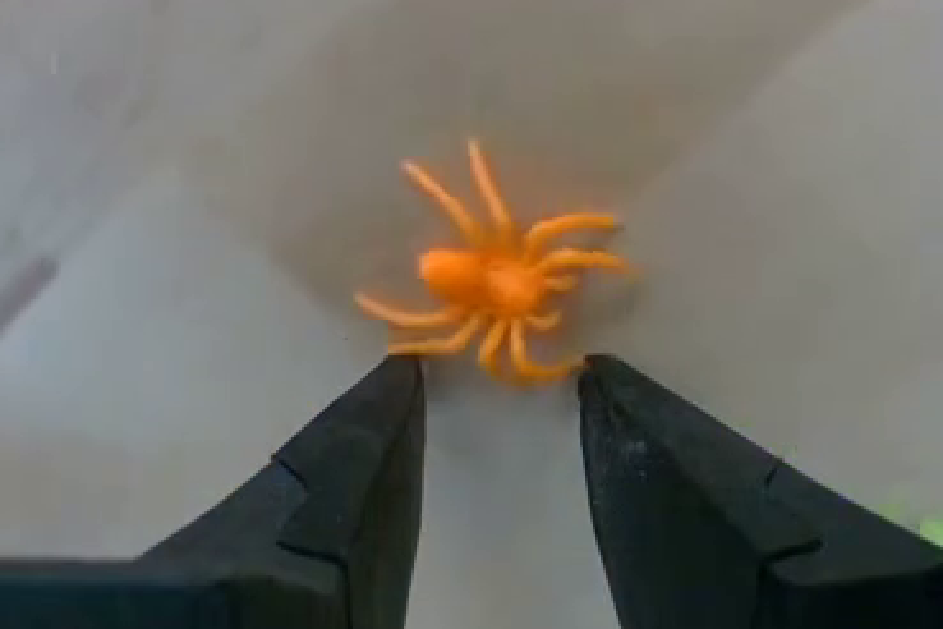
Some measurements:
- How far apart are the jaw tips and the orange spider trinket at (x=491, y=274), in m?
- 0.018 meters.
